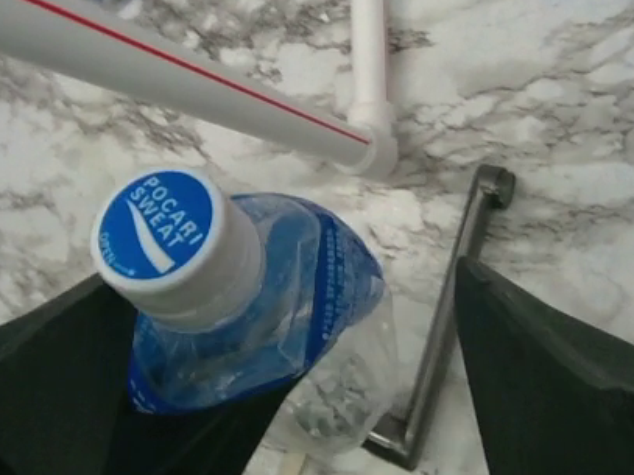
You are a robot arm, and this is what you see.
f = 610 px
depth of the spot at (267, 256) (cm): 14.8
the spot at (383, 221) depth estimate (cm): 42.0
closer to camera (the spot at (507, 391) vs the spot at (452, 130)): spot at (507, 391)
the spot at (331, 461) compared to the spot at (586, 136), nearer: spot at (586, 136)
